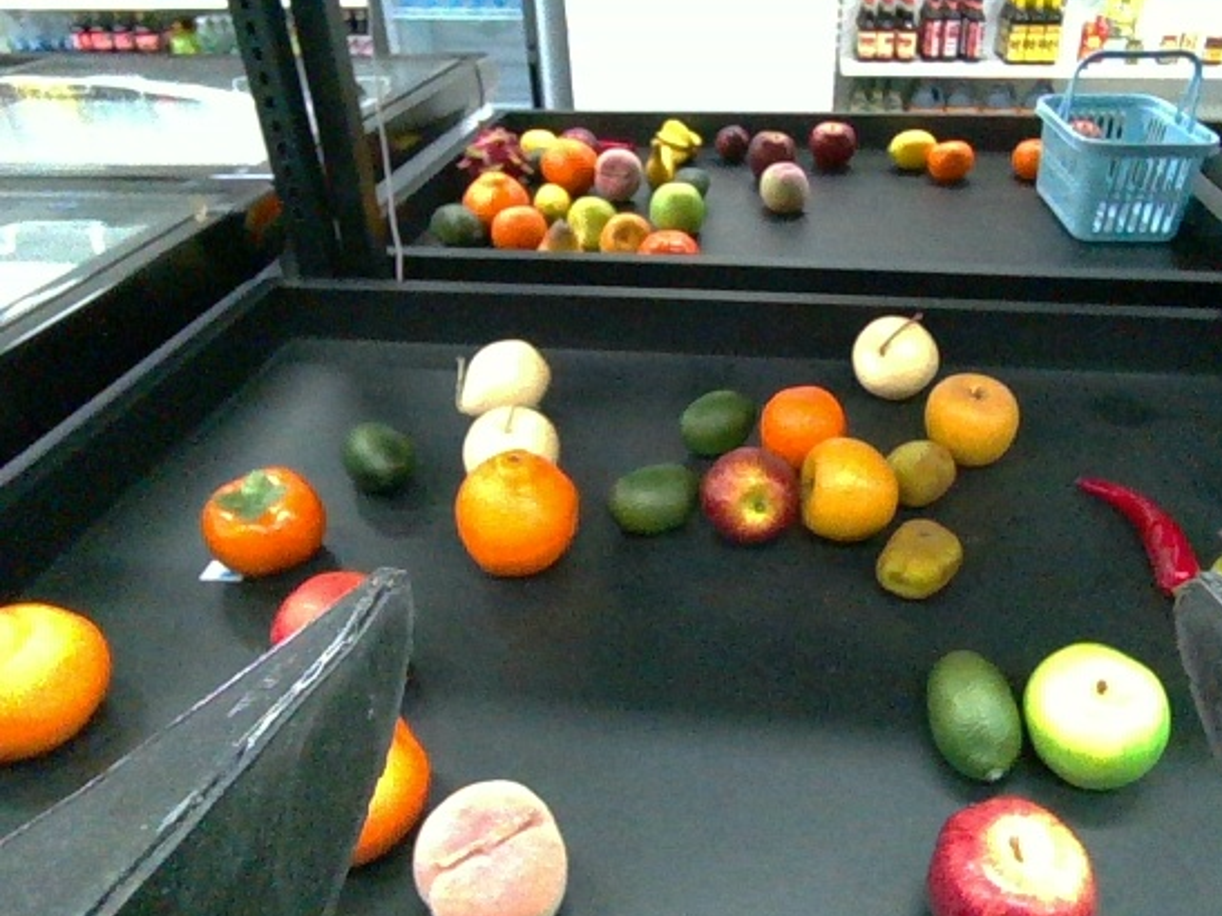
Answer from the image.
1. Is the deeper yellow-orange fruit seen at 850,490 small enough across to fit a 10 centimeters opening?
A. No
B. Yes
B
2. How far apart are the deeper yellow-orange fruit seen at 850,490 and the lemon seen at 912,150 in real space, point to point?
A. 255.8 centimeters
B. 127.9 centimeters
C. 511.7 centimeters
B
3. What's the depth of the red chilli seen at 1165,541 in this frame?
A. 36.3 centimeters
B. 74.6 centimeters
B
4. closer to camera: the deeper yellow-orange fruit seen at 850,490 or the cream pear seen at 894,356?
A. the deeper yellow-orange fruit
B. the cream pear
A
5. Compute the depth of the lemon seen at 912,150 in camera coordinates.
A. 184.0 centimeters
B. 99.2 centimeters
A
